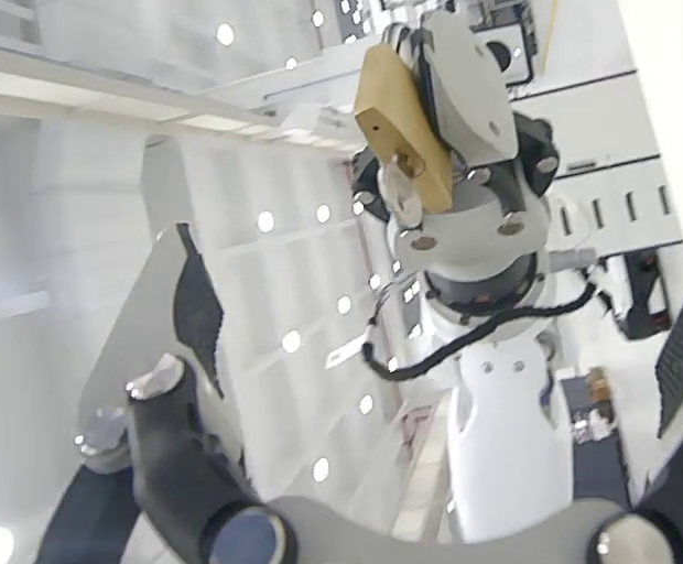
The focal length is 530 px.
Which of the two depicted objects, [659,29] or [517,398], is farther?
[659,29]

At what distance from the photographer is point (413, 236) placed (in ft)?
0.806

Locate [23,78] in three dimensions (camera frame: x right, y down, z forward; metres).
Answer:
(-1.828, -1.164, 3.085)

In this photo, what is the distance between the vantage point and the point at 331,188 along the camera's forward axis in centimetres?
723.4

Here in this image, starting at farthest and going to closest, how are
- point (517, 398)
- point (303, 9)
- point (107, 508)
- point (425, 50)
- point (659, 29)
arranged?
point (303, 9), point (659, 29), point (517, 398), point (425, 50), point (107, 508)

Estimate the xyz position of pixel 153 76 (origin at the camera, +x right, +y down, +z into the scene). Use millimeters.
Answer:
(-1647, -1806, 4641)

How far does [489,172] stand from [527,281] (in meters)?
0.089

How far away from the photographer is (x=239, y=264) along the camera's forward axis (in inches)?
221.21

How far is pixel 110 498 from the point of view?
0.096 m

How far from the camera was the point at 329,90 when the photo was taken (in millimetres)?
5386

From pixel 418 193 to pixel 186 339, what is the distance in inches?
5.49

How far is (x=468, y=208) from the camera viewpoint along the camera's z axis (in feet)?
0.793

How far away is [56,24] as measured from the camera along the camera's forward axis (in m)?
3.619

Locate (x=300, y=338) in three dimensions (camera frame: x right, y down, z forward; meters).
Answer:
(-0.431, 0.622, 6.339)

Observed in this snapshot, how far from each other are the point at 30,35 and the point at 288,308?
11.926 ft

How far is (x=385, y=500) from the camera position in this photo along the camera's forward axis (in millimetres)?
7020

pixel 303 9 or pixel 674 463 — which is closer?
pixel 674 463

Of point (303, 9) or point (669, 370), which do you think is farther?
point (303, 9)

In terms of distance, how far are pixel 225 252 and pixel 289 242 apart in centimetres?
109.2

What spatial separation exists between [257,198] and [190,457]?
6067 millimetres

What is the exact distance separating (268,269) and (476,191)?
5850 millimetres

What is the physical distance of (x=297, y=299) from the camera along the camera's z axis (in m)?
6.457

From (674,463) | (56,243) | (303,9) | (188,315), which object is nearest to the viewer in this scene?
(674,463)
